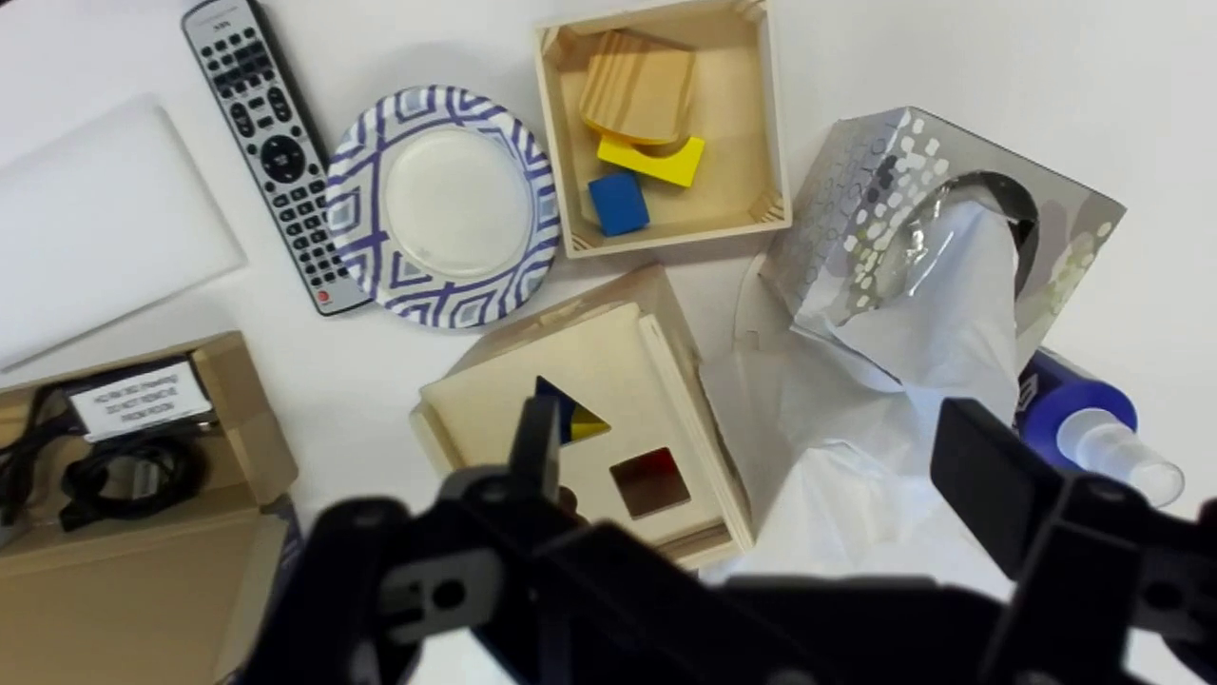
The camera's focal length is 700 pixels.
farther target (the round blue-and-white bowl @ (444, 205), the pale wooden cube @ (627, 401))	the round blue-and-white bowl
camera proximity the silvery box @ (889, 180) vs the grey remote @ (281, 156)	the silvery box
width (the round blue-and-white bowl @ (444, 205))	14.5 cm
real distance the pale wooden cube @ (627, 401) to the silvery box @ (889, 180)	16.0 cm
